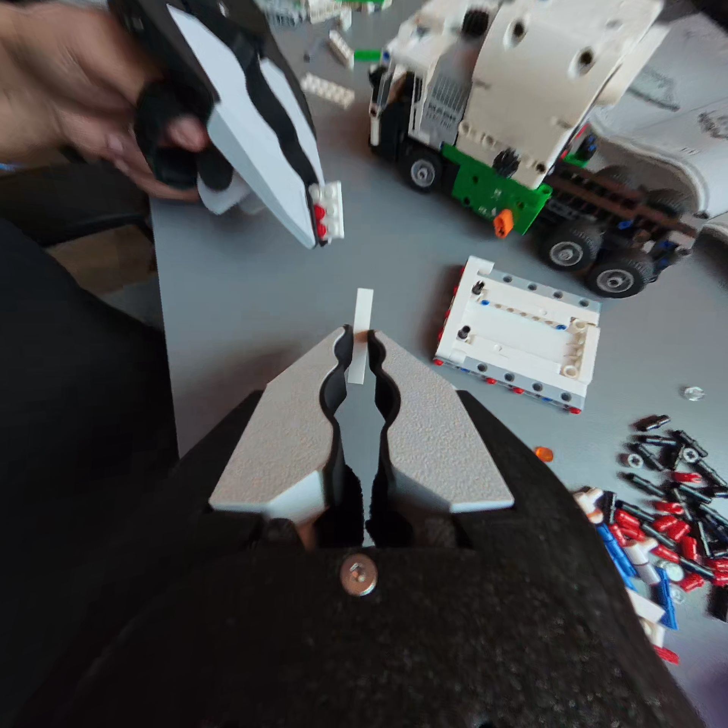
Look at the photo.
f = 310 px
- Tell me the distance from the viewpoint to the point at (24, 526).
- 14.3 centimetres
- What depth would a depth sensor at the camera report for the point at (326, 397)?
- 9.5 centimetres
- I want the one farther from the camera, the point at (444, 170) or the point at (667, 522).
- The point at (444, 170)
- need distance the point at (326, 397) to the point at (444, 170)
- 19.1 centimetres
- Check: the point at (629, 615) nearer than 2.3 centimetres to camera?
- No
